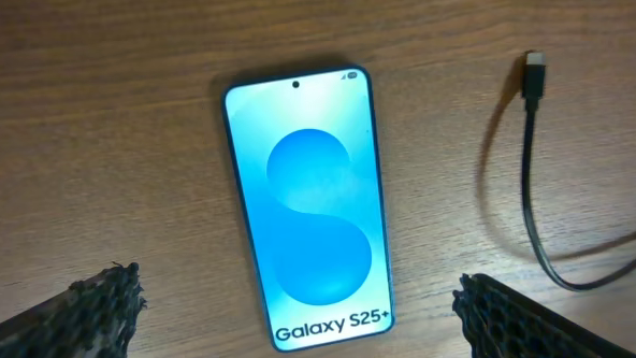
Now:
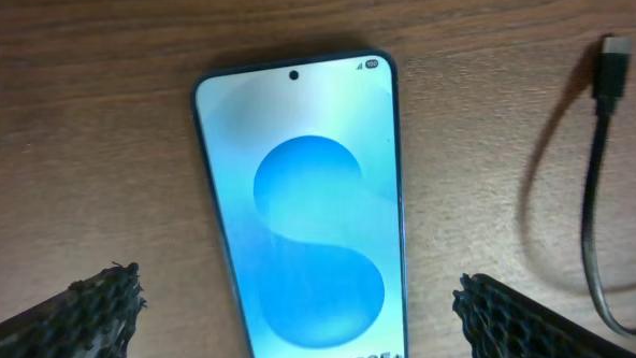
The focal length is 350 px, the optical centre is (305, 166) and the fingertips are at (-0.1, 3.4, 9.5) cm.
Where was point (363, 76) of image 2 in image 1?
[346, 84]
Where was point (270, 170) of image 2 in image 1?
[280, 155]
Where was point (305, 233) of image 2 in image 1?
[308, 206]
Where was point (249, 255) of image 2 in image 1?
[265, 227]
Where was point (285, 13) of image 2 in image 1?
[288, 40]
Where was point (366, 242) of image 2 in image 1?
[355, 213]
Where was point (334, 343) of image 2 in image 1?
[333, 301]
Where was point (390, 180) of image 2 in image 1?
[371, 162]
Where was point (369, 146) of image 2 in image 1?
[353, 136]
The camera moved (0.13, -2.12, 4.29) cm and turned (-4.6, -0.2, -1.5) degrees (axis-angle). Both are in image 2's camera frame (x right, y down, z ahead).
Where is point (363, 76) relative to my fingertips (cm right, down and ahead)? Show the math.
In image 1: (346, 84)
Lens distortion: small
With the camera's turn undone = (346, 84) rotated by (4.6, 0.2, 1.5) degrees = (351, 55)
Parallax in y = 55 − 76 = -21 px
Pixels from centre = 55 − 166 = -111 px
Depth = (focal length × move down − pixels from centre × move ahead) / parallax = (350 × (-2.12) − (-111) × 4.29) / (-21) = (-742 − (-476.19)) / (-21) = -265.81 / (-21) = 12.7 cm
Right of the camera = (x − centre x) × depth / focal length = (363 − 305) × 12.7 / 350 = 2.1 cm
Down from the camera = (y − centre y) × depth / focal length = (76 − 166) × 12.7 / 350 = -3.3 cm
From the fingertips = (right, down, depth) − fingertips = (2.1, -3.3, 12.7) − (-0.1, 3.4, 9.5) = (2.2, -6.7, 3.2) cm
Is that point where the fingertips would close? no
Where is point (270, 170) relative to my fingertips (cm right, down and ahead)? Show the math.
In image 1: (280, 155)
Lens distortion: small
With the camera's turn undone = (280, 155) rotated by (4.6, 0.2, 1.5) degrees = (282, 126)
Parallax in y = 126 − 170 = -44 px
Pixels from centre = 126 − 166 = -40 px
Depth = (focal length × move down − pixels from centre × move ahead) / parallax = (350 × (-2.12) − (-40) × 4.29) / (-44) = (-742 − (-171.6)) / (-44) = -570.4 / (-44) = 13.0 cm
Right of the camera = (x − centre x) × depth / focal length = (270 − 305) × 13.0 / 350 = -1.3 cm
Down from the camera = (y − centre y) × depth / focal length = (170 − 166) × 13.0 / 350 = 0.1 cm
From the fingertips = (right, down, depth) − fingertips = (-1.3, 0.1, 13.0) − (-0.1, 3.4, 9.5) = (-1.2, -3.3, 3.5) cm
Is that point where the fingertips would close? no
